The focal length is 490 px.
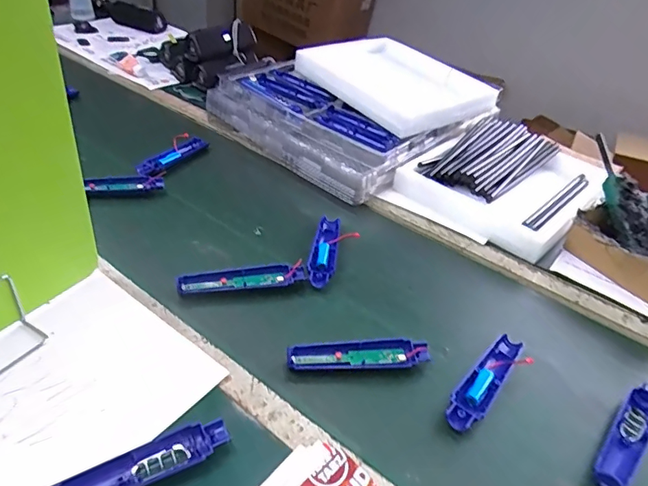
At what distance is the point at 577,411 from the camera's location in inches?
23.01

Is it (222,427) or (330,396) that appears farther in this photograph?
(330,396)

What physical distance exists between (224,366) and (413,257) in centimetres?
36.2

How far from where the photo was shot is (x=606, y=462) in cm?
51.1

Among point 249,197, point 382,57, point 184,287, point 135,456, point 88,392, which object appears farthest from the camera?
point 382,57

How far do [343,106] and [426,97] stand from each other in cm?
39.6

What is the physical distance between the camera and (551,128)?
7.588 ft

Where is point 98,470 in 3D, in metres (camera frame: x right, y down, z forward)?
(-0.203, 0.204, 0.439)

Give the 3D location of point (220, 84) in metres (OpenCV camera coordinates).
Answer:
(-0.224, -0.344, 1.057)

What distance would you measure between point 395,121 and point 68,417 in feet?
3.65

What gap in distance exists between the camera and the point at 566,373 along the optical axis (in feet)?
2.06

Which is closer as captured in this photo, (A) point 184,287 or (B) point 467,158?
(A) point 184,287

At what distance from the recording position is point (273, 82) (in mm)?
1109

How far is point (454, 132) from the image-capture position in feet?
3.40

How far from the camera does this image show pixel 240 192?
2.777ft

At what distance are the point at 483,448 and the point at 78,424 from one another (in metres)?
0.42

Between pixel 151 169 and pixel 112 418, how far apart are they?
1.708ft

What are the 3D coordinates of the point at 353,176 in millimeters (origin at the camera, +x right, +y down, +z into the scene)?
(52, -117, 866)

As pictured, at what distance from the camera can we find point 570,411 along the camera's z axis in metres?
0.58

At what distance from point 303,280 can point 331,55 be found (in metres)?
0.69

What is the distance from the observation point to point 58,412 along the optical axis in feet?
1.61

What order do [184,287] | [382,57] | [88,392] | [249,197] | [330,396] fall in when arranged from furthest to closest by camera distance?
[382,57] > [249,197] > [184,287] > [330,396] > [88,392]

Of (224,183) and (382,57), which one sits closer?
(224,183)
